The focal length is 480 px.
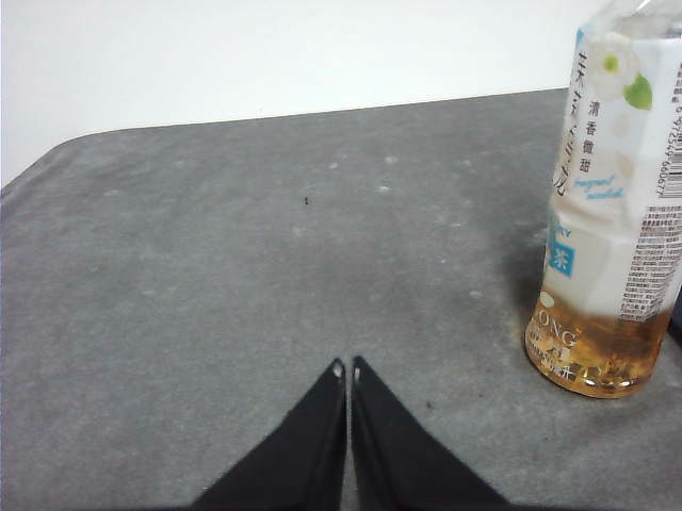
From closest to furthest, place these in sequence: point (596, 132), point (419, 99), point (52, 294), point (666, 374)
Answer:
point (596, 132)
point (666, 374)
point (52, 294)
point (419, 99)

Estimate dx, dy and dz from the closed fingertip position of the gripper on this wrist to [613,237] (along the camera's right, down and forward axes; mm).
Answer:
(110, -37, 81)

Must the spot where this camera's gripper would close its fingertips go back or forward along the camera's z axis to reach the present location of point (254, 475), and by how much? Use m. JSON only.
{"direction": "back", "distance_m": 0.050}

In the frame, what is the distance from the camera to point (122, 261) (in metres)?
0.394

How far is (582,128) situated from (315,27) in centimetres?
50.3

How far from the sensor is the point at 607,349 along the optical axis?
0.235 metres

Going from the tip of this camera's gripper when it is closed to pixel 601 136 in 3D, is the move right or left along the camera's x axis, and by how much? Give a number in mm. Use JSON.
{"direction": "right", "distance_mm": 97}

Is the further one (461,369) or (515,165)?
(515,165)

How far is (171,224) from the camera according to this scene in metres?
0.440

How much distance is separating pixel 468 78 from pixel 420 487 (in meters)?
0.671

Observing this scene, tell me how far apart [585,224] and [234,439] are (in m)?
0.195

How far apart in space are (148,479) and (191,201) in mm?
298

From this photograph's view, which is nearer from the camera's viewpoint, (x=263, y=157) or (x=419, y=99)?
(x=263, y=157)

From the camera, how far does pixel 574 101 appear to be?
0.634ft

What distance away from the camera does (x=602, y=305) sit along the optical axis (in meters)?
0.223

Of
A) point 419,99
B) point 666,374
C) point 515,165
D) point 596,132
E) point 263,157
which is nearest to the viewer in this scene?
point 596,132

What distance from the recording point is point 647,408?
9.54 inches

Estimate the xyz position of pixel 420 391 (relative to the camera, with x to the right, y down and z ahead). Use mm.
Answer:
(39, 73, 262)

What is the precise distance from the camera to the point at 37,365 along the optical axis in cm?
30.1

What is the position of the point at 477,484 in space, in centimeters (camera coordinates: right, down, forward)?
(1.9, 3.3, 7.1)

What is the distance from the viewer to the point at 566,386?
253 mm

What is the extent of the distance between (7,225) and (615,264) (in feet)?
1.675

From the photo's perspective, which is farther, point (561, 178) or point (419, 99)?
point (419, 99)

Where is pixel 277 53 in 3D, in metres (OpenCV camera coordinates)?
(-0.093, -0.263, 0.629)

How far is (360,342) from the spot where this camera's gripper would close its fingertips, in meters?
0.175

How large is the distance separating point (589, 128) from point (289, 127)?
50.2 cm

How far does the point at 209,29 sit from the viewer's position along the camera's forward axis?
1.996 feet
